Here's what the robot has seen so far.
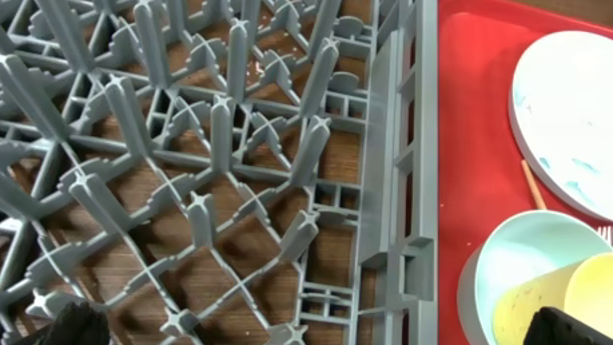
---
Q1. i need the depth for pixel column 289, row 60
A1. Looks like 31.7 centimeters.

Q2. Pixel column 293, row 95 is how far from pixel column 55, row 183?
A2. 16.6 centimeters or so.

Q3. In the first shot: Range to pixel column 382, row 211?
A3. Estimated at 25.4 centimeters.

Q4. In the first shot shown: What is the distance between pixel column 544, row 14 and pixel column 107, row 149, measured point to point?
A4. The distance is about 39.8 centimeters.

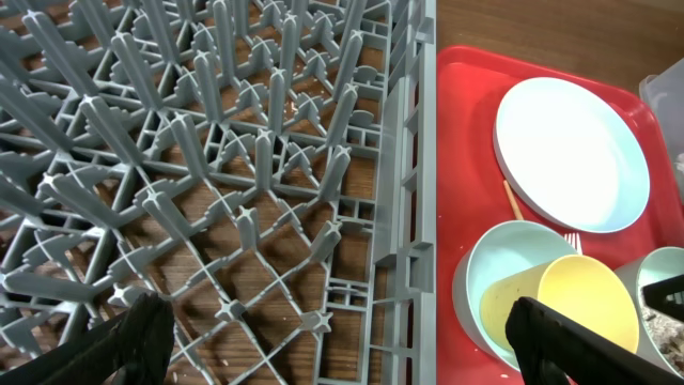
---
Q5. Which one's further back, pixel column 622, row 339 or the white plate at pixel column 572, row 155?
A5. It's the white plate at pixel column 572, row 155.

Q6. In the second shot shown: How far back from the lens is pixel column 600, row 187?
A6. Around 37.7 centimeters.

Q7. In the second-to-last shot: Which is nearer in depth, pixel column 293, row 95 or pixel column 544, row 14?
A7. Pixel column 293, row 95 is closer to the camera.

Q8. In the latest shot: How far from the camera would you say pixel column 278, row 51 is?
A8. About 32.8 centimeters.

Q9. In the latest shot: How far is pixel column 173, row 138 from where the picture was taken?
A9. Approximately 28.8 centimeters.

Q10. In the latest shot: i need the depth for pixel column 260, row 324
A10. 26.2 centimeters from the camera.

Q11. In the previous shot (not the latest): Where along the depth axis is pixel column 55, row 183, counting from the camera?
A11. It's about 27.3 centimeters away.

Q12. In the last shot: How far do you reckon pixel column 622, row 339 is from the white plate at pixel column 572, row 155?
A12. Around 22.6 centimeters, point to point.

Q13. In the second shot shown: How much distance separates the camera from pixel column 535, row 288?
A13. Somewhere near 22.2 centimeters.

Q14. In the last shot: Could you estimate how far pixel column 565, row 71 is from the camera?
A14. It's 44.7 centimeters away.

